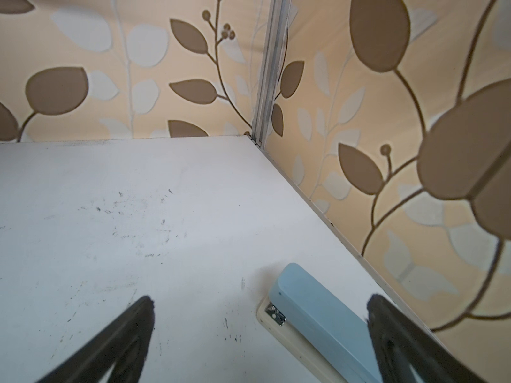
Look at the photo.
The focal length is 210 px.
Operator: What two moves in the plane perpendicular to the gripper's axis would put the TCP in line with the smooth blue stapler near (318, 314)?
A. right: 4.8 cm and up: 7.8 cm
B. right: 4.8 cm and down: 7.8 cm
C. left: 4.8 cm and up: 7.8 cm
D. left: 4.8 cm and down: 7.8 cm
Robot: B
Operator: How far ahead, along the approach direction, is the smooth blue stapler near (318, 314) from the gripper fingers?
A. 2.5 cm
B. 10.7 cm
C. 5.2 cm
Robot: C
